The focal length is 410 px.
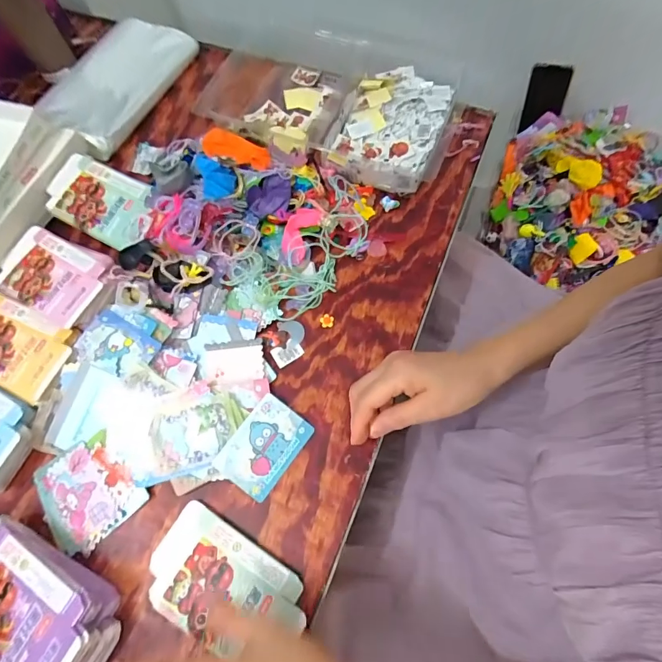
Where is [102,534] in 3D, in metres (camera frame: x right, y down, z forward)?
(-0.219, 0.195, 0.391)

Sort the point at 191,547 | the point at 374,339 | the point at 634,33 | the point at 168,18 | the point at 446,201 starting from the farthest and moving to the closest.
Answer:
the point at 168,18 > the point at 634,33 > the point at 446,201 > the point at 374,339 > the point at 191,547

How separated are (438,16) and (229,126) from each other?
422 millimetres

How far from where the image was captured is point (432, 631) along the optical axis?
414mm

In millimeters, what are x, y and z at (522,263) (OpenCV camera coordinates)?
(333, -117, 708)

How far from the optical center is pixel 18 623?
336 millimetres

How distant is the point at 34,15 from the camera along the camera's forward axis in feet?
1.821

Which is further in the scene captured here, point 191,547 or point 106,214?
point 106,214

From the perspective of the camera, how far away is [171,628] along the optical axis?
1.191 ft

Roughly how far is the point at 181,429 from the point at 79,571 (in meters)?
0.147

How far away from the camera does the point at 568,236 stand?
2.391 ft

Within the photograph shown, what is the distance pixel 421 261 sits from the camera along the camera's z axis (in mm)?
491

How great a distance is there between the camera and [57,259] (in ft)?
1.561

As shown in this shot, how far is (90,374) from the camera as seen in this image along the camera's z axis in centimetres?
42.9

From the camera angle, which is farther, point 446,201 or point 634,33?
point 634,33

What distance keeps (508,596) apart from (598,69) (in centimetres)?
90.2

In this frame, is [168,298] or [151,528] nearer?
[151,528]

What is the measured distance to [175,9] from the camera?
945 mm

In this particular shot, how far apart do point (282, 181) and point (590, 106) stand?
73.0cm

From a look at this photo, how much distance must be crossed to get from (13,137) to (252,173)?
1.062 feet

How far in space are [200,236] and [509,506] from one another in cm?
43.9

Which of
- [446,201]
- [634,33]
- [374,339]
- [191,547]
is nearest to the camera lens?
[191,547]

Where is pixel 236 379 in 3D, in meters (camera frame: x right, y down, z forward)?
(-0.101, 0.051, 0.435)
